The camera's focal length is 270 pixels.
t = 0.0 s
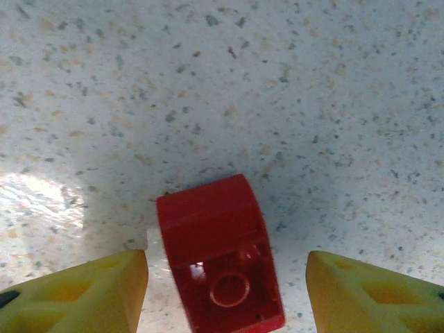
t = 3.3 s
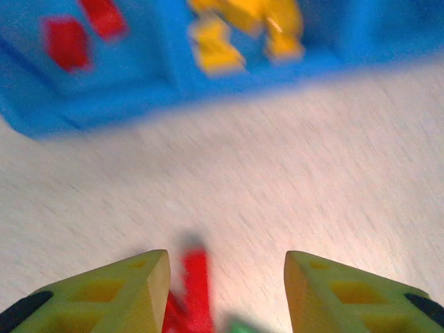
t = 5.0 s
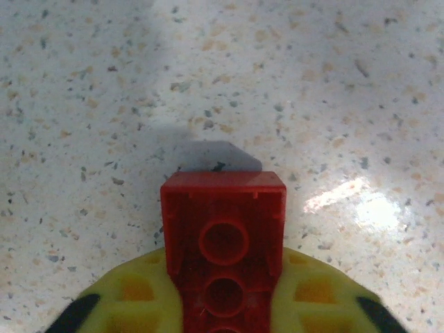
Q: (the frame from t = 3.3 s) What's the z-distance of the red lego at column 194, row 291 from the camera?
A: 8.9 inches
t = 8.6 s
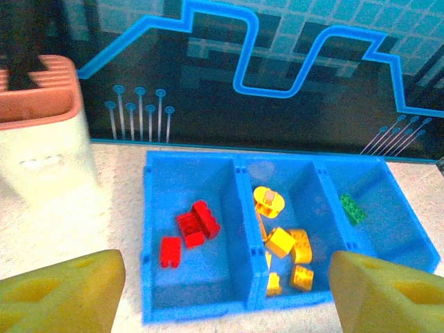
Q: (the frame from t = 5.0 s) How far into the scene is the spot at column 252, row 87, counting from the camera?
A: 3.3 inches
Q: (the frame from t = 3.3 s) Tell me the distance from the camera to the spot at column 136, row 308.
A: 2.5 inches
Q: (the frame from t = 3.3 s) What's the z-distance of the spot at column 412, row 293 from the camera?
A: 2.5 inches
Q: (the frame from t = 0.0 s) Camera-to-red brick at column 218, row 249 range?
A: 3.4 inches
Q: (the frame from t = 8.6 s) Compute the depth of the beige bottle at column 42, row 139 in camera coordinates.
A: 13.1 inches
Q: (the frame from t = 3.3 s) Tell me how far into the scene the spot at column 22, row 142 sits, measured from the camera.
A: 10.9 inches
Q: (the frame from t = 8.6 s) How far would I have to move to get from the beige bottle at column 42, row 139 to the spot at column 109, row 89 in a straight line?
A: 7.2 inches
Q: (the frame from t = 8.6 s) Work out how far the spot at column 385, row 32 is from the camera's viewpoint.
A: 17.5 inches
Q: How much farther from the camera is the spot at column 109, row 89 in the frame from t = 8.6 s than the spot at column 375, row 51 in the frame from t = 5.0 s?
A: 15.8 inches
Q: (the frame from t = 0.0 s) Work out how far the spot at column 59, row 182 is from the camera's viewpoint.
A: 3.5 inches
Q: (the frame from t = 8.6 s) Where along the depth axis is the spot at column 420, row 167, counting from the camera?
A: 28.3 inches
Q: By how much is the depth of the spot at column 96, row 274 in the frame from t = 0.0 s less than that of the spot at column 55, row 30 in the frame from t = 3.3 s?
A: 7.6 inches
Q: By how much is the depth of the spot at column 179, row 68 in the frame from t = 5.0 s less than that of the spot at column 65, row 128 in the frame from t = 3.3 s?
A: 6.3 inches
